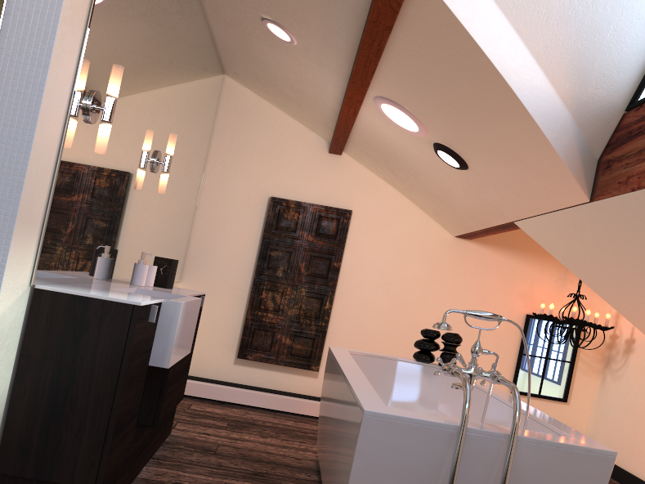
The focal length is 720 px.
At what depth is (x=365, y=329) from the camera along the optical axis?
18.6 feet

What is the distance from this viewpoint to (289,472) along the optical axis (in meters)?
3.80

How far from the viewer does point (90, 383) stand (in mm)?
2415

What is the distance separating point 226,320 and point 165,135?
2.02m

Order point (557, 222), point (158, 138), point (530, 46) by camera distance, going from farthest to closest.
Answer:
1. point (158, 138)
2. point (557, 222)
3. point (530, 46)

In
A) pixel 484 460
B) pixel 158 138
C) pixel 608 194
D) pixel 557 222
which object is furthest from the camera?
pixel 158 138

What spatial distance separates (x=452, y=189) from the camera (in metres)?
4.58

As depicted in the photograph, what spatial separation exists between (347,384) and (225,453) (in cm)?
142

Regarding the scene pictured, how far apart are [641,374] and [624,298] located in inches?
82.8

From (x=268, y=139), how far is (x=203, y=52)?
1195 millimetres

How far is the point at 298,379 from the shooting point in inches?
222

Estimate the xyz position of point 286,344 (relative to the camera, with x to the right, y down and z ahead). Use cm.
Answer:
(-28, 80, 558)

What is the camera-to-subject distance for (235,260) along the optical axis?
566cm

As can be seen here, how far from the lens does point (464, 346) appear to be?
18.7 ft

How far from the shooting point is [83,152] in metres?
2.66

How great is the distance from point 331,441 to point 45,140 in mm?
1693

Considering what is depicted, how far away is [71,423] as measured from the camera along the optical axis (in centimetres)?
241

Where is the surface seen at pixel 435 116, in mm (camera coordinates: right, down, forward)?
(553, -615, 3601)

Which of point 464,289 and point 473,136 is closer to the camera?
point 473,136

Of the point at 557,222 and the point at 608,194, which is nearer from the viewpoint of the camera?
the point at 608,194

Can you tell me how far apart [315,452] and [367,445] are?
223 centimetres

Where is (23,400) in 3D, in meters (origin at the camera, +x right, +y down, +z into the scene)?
(-1.01, 0.53, 2.40)

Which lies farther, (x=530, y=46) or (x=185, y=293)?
(x=185, y=293)
